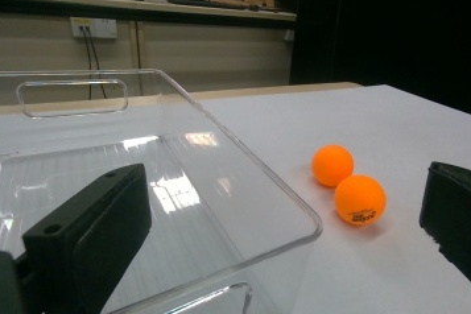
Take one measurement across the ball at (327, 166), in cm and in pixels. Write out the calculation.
True size ≈ 3.9 cm
Edge pixels: (314, 177), (347, 152)
Size in the image = √((347 − 314)² + (177 − 152)²) = 41 px
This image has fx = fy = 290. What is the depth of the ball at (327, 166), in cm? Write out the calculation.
Distance from the camera = focal length × true size ÷ size in the image = 290 × 3.9 ÷ 41 = 27.6 cm
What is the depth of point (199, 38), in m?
1.520
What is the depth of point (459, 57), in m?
0.881
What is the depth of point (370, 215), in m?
0.217
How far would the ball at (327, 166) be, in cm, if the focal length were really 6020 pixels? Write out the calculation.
Distance from the camera = focal length × true size ÷ size in the image = 6020 × 3.9 ÷ 41 = 572.6 cm
